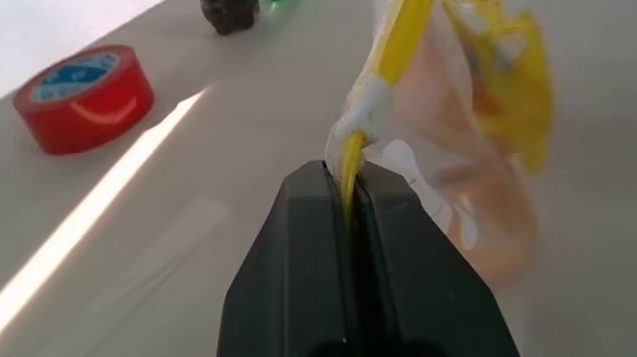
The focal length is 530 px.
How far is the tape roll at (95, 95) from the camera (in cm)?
44.2
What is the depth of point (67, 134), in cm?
43.9
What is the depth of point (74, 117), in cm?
43.3
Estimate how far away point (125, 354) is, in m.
0.259
